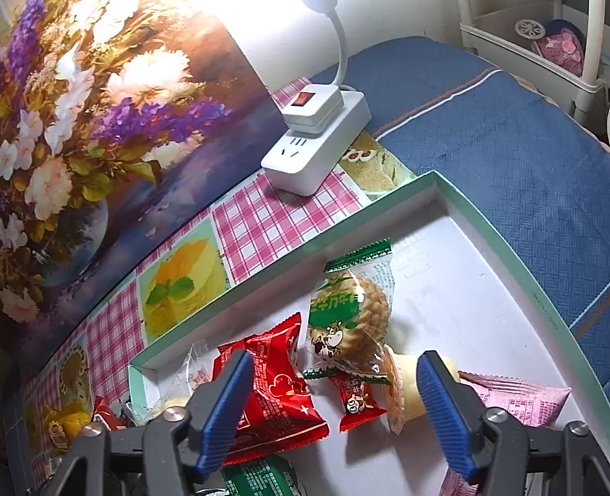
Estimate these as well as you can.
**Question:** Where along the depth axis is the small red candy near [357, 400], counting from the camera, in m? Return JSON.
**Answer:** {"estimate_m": 0.150}

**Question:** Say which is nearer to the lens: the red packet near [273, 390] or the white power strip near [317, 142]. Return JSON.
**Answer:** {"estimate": "red packet"}

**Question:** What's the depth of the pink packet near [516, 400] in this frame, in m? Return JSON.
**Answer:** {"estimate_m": 0.102}

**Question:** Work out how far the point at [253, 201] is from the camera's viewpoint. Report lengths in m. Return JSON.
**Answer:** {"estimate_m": 0.284}

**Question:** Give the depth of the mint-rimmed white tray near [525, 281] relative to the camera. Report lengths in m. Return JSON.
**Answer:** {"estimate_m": 0.136}

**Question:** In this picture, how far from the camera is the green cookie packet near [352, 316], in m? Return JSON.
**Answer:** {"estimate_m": 0.156}

